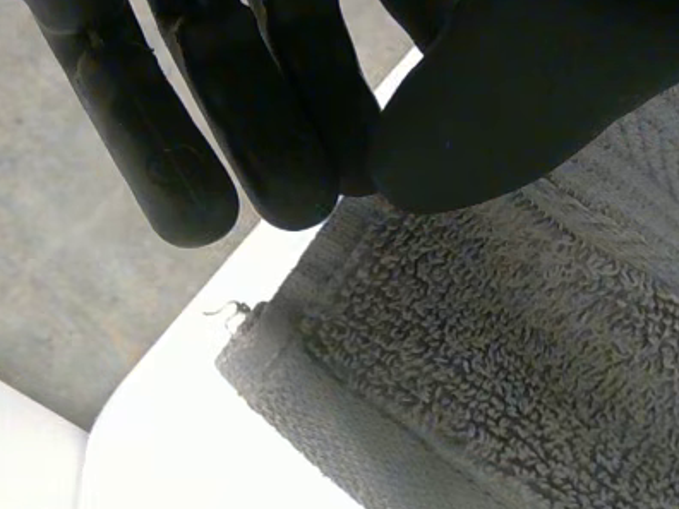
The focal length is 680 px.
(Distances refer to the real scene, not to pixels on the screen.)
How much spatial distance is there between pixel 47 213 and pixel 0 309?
0.10 m

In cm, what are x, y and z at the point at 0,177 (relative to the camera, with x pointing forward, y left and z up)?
(59.7, 29.5, 6.8)

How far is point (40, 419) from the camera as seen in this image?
61.5 centimetres

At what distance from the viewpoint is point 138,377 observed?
631mm

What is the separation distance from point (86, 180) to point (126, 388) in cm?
19.5

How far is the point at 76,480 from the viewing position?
0.57 meters

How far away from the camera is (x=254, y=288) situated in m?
0.56

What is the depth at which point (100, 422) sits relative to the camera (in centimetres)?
62.7

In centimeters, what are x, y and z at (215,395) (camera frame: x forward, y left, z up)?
(47.6, 8.6, -9.8)

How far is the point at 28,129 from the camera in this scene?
0.59 meters

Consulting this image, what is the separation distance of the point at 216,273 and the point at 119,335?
11.1 cm

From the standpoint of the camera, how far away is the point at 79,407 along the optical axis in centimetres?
66.1

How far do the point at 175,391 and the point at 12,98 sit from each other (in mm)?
289

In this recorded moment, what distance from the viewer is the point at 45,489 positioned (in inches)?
20.99

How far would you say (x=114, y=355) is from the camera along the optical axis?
0.66 metres

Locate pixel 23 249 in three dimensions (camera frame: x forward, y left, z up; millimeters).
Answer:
(617, 284, 5)

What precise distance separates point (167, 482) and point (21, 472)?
16.4 cm
